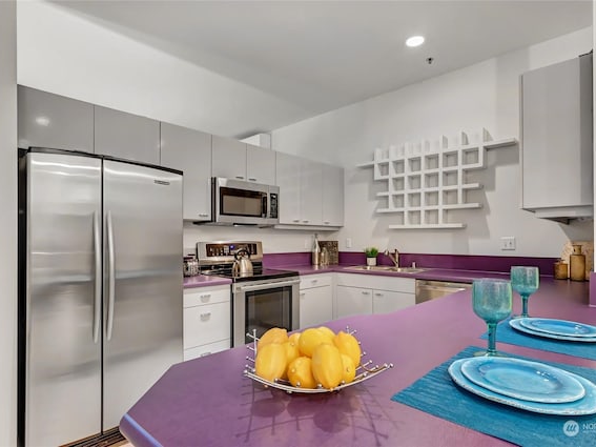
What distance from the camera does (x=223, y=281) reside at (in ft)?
9.18

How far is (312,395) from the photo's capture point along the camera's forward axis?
2.22 feet

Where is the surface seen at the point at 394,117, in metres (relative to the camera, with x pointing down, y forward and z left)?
(-1.17, 3.92, -1.07)

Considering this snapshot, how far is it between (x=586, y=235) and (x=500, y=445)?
9.58 feet

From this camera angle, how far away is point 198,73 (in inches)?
133

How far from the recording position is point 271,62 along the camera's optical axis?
3220mm

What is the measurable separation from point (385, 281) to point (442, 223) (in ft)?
2.62

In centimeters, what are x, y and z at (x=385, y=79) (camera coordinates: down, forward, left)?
(-146, 361, -89)

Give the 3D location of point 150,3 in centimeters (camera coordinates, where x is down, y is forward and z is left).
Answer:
(-146, 240, 98)

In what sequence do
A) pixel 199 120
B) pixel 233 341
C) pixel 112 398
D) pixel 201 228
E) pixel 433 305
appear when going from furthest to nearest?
pixel 199 120
pixel 201 228
pixel 233 341
pixel 112 398
pixel 433 305

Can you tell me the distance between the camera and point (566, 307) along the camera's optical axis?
5.00ft

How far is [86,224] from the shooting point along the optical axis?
2.02m

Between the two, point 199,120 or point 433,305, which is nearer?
point 433,305

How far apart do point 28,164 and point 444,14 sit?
2781 millimetres

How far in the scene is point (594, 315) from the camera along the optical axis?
138 centimetres

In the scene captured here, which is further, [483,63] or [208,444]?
[483,63]

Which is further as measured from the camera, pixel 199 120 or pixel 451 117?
pixel 199 120

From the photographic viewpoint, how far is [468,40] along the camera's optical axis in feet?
9.46

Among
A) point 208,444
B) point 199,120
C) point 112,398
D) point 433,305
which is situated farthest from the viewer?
point 199,120

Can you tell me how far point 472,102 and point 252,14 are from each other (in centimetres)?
214

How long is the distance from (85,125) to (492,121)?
327cm

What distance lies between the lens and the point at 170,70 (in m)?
3.30

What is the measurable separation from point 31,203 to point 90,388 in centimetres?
107
